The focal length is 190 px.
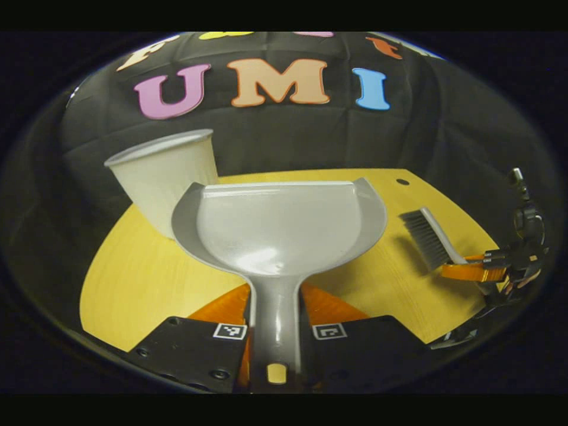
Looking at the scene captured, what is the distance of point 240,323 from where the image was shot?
0.08m

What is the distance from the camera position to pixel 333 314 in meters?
0.09

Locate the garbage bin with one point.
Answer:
[167,171]

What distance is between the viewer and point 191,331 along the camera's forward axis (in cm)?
6.1

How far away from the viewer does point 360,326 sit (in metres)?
0.07

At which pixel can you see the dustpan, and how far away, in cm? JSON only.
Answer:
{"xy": [280, 228], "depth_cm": 18.5}

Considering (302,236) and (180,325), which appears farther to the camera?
(302,236)

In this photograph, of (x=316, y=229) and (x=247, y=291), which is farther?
(x=316, y=229)

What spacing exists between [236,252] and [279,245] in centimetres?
4.1

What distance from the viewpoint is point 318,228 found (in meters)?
0.18

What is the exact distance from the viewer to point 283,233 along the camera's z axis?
18.2 centimetres

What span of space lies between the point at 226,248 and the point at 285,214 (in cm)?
7.1

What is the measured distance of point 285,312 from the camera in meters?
0.10

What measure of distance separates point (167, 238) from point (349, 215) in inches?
14.28

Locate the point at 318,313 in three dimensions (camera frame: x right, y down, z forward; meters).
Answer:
(0.019, 0.064, 0.090)

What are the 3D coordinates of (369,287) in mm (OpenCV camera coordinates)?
(128, 126, 238)

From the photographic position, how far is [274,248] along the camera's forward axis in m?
0.17

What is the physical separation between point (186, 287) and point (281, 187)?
22.2cm

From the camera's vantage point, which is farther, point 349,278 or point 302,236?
point 349,278
